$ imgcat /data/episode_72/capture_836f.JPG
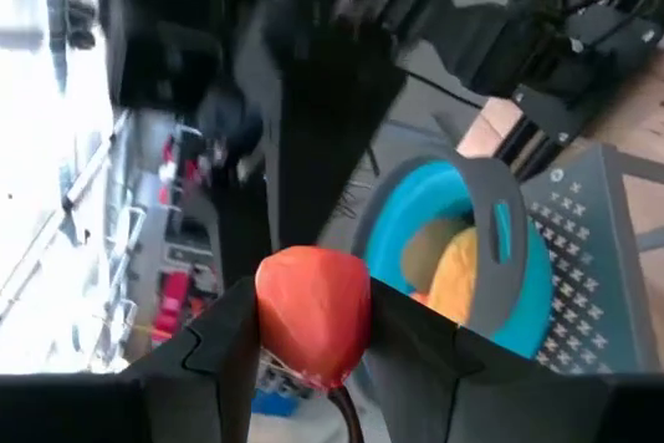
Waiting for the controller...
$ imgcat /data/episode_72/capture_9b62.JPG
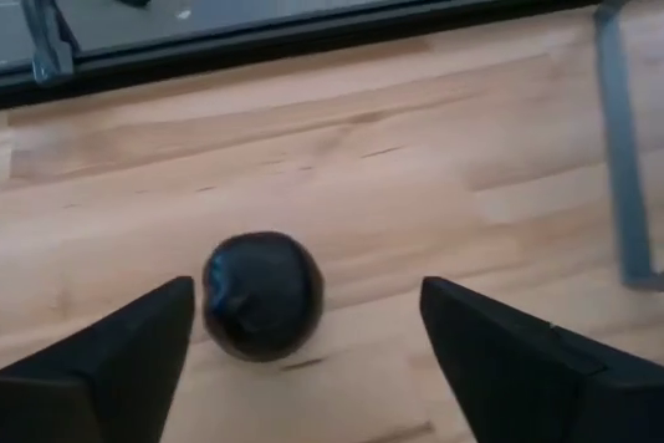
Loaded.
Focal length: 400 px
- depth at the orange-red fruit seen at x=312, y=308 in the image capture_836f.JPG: 8.3 cm
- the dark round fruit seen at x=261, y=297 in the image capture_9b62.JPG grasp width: 5.1 cm
